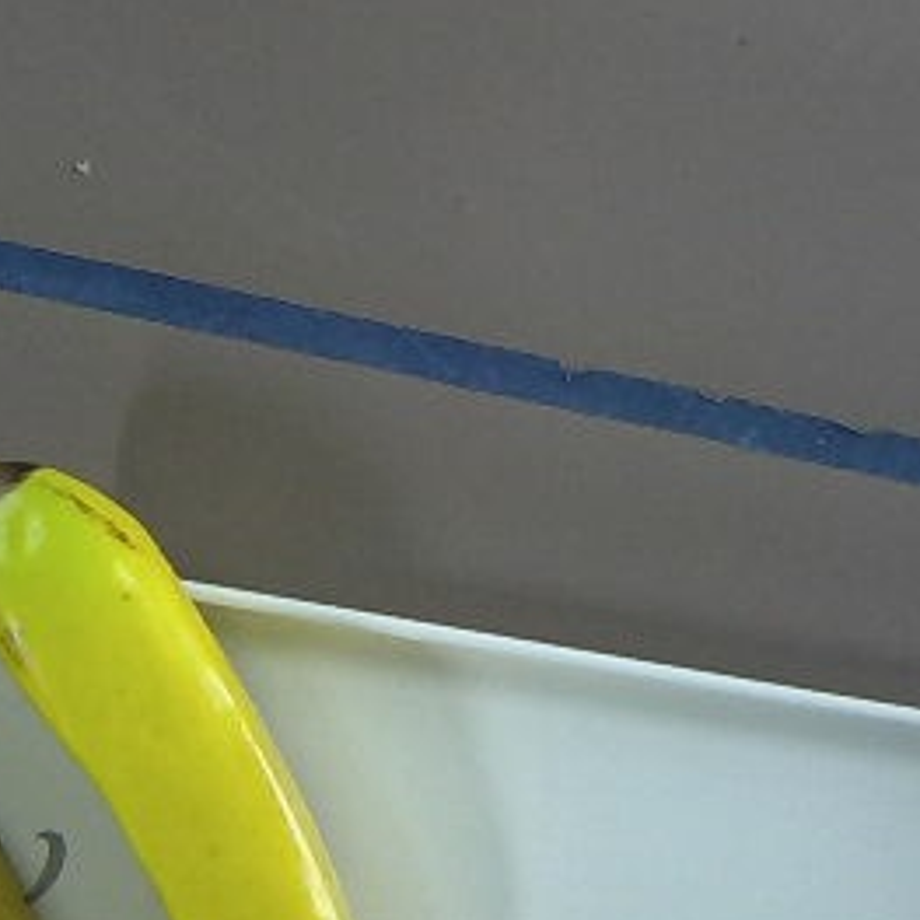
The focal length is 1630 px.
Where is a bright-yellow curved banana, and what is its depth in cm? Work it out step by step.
Location: (89, 613)
Edge pixels: (107, 794), (255, 713)
Span in pixels = sqrt((255 - 107)^2 + (794 - 713)^2) = 169 px
Real span ≈ 3.0 cm
Depth = focal length * real span / span in pixels = 1630 * 3.0 / 169 = 28.9 cm
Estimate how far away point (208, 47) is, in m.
0.344
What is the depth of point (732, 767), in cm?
34.1
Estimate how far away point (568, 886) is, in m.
0.336
